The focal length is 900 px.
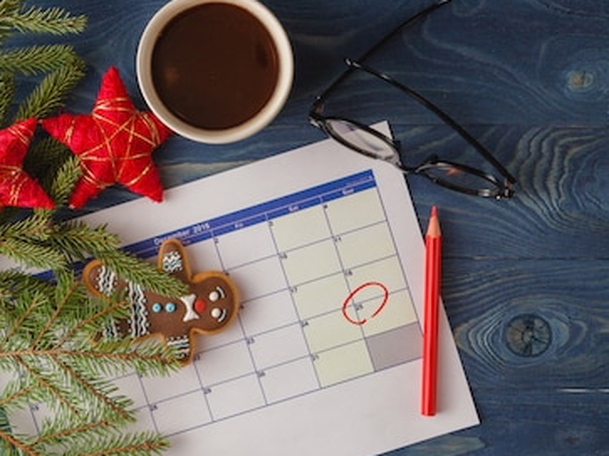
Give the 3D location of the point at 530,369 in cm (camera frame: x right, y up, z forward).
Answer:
(21, -13, 82)

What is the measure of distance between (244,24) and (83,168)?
7.3 inches

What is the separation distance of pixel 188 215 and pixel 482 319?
288 mm

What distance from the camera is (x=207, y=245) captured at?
0.83 meters

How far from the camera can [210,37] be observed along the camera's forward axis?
30.8 inches

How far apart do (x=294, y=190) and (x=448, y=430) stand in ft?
0.87

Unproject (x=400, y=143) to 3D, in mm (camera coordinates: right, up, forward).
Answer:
(88, 78, 829)

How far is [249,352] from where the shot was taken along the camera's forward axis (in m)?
0.83

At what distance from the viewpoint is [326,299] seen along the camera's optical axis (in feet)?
2.73

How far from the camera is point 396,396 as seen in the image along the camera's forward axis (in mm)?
825

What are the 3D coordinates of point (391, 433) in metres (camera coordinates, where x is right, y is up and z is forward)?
(0.08, -0.19, 0.82)

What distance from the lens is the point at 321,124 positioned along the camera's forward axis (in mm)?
810

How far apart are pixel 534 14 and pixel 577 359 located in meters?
0.32

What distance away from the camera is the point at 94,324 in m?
0.75

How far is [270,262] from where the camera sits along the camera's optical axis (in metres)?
0.83

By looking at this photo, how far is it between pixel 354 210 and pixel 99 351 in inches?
10.3

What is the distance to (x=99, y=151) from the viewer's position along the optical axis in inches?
30.6

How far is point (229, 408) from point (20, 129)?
1.01 ft
